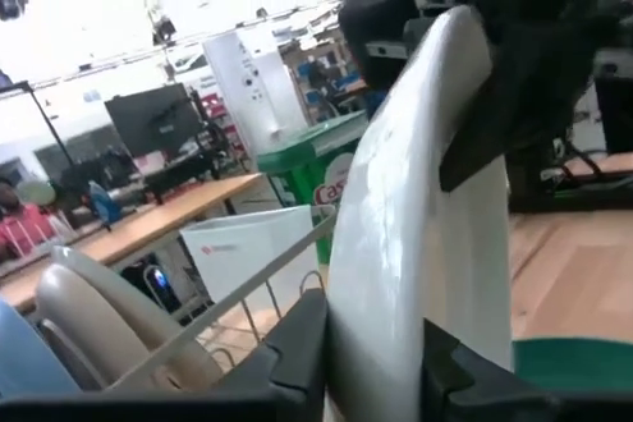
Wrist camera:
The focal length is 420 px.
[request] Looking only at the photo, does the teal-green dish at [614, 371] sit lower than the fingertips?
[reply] yes
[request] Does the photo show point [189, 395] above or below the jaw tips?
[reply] below
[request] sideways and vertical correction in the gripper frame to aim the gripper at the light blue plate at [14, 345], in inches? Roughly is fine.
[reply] left by 8 in, then down by 4 in
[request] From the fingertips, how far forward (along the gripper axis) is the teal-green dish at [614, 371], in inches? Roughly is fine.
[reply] approx. 4 in
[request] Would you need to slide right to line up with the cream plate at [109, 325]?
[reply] no
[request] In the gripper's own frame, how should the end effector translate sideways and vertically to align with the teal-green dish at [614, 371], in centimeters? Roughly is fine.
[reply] right by 18 cm, then down by 11 cm
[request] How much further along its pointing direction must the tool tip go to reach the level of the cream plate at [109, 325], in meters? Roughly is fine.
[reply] approx. 0.16 m
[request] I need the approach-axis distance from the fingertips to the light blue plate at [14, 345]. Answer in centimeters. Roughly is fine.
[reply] approx. 14 cm
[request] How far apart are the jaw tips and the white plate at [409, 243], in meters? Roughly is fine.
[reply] approx. 0.04 m
